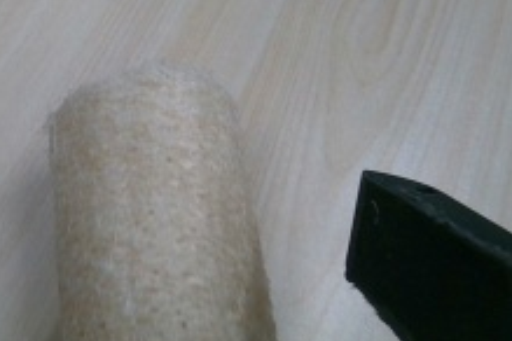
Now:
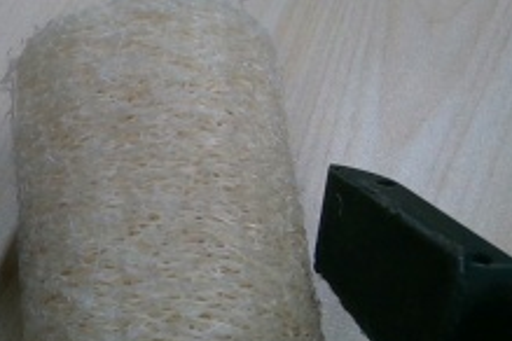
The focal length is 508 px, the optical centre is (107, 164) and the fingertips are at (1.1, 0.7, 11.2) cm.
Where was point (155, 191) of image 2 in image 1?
[152, 197]
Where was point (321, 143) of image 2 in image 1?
[280, 174]
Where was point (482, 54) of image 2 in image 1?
[402, 109]
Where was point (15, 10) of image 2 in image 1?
[44, 76]
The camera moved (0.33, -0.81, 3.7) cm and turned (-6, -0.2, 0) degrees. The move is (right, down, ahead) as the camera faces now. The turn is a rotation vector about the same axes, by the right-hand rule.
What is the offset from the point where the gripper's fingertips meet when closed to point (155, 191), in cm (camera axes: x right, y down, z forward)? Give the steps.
In image 1: (152, 197)
Lens distortion: small
Corrected for the turn = (152, 197) rotated by (6, 0.2, 0) degrees = (154, 144)
Parallax in y = 144 - 191 = -47 px
Pixels from centre = 144 - 164 = -20 px
Depth = (focal length · move down - pixels from centre · move ahead) / parallax = (508 · (-0.81) - (-20) · 3.7) / (-47) = (-411.48 - (-74)) / (-47) = -337.48 / (-47) = 7.2 cm
Right of the camera = (x - centre x) · depth / focal length = (155 - 107) · 7.2 / 508 = 0.7 cm
Down from the camera = (y - centre y) · depth / focal length = (191 - 164) · 7.2 / 508 = 0.4 cm
Offset = (right, down, depth) - fingertips = (0.7, 0.4, 7.2) - (1.1, 0.7, 11.2) = (-0.4, -0.3, -4.0) cm
Between the fingers? maybe
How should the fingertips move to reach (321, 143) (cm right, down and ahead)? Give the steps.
In image 1: (280, 174)
Lens distortion: small
Corrected for the turn = (280, 174) rotated by (6, 0.2, 0) degrees = (283, 121)
Parallax in x = 283 - 321 = -38 px
Pixels from centre = 283 - 107 = 176 px
Depth = (focal length · move right - pixels from centre · move ahead) / parallax = (508 · 0.33 - 176 · 3.7) / (-38) = (167.64 - 651.2) / (-38) = -483.56 / (-38) = 12.7 cm
Right of the camera = (x - centre x) · depth / focal length = (321 - 107) · 12.7 / 508 = 5.3 cm
Down from the camera = (y - centre y) · depth / focal length = (143 - 164) · 12.7 / 508 = -0.5 cm
Offset = (right, down, depth) - fingertips = (5.3, -0.5, 12.7) - (1.1, 0.7, 11.2) = (4.2, -1.2, 1.5) cm
Between the fingers? no
